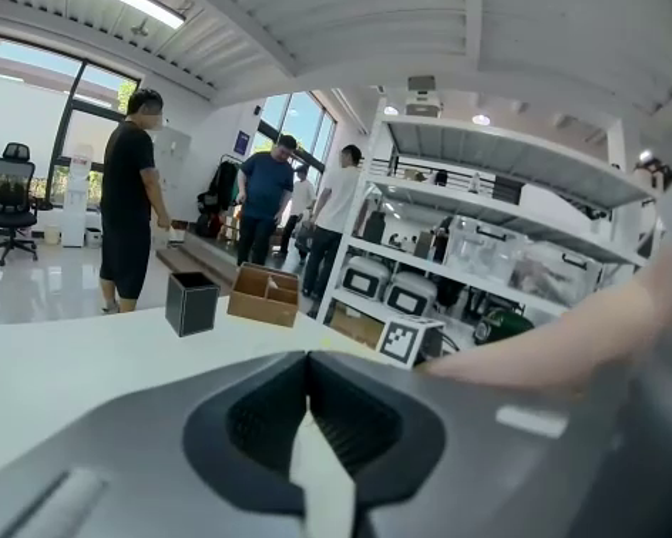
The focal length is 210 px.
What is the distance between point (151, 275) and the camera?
1.86m

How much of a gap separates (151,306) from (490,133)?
2747mm

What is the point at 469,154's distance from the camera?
1325 mm

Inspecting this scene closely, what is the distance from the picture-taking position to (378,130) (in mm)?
1198

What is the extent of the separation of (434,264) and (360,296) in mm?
510

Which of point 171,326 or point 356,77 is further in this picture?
point 356,77

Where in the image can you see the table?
(111, 372)

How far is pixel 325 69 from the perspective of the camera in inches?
68.32

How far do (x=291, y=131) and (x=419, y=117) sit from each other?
4595mm

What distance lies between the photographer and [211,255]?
259.7 centimetres

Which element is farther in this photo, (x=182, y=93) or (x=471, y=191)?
(x=182, y=93)

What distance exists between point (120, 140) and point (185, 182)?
2.54m

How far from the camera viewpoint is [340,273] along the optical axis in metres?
1.47

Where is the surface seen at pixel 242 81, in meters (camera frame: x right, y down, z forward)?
(-1.249, -2.663, 2.187)

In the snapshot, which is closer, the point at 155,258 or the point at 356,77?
the point at 356,77

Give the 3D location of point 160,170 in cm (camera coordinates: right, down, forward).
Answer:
(-228.5, -127.6, 205.6)

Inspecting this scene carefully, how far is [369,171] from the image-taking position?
1.25m

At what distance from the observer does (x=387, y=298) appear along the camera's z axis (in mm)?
1375
